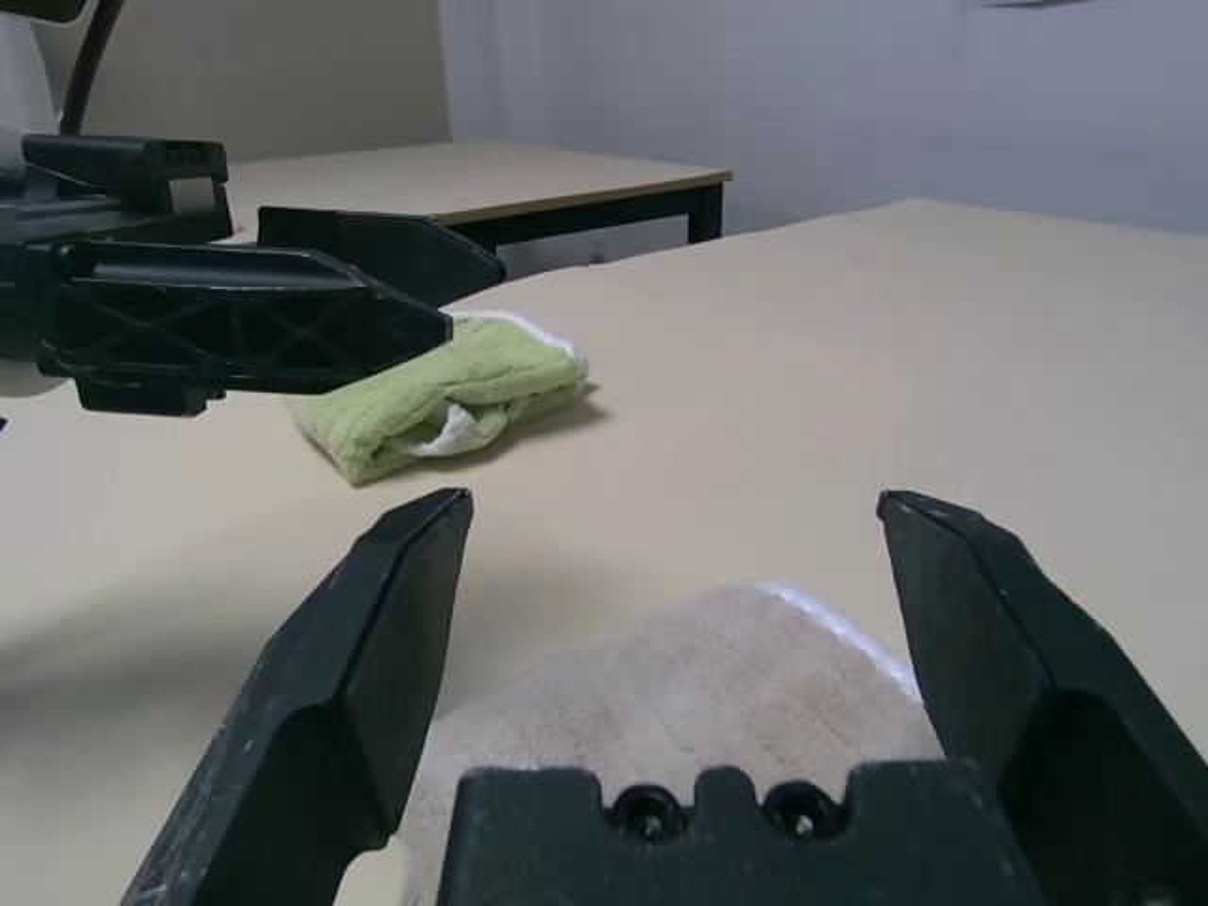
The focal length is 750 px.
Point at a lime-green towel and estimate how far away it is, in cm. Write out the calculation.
Pixel: (442, 404)
Endpoints: (327, 450), (553, 337)
Apparent size = √((553 − 327)² + (450 − 337)²) = 253 px
Actual size ≈ 15.1 cm
Depth = focal length × actual size ÷ apparent size = 750 × 15.1 ÷ 253 = 44.8 cm
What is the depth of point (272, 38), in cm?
207.5
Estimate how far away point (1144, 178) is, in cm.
107.1
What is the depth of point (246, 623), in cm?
30.9
